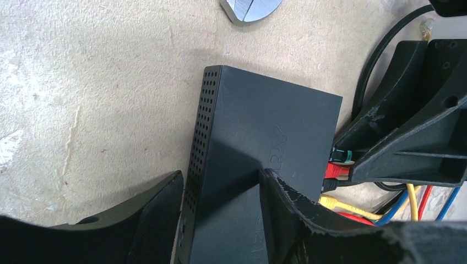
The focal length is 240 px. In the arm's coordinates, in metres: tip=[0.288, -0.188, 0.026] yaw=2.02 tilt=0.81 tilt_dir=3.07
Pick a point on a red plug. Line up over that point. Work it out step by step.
Red plug: pixel (336, 170)
Where the gripper would land: (224, 172)
Offset right in the image ≈ 0.107 m
Offset up in the image ≈ -0.015 m
Image right, in the arm's axes = (cos(yaw), sin(yaw)) = (cos(2.02), sin(2.02)) = (-0.434, 0.901)
Image up, in the arm's axes = (-sin(yaw), cos(yaw)) = (-0.901, -0.434)
Move = offset right · image right + offset up · image up = 0.107 · (-0.434, 0.901) + (-0.015) · (-0.901, -0.434) = (-0.033, 0.103) m
Target = tip + move = (0.288, -0.188) + (-0.033, 0.103) = (0.255, -0.085) m
Distance to move = √((-0.033)² + 0.103²) = 0.108 m
Lined up before the move (within 0.02 m)? 0.108 ≥ 0.02, so no
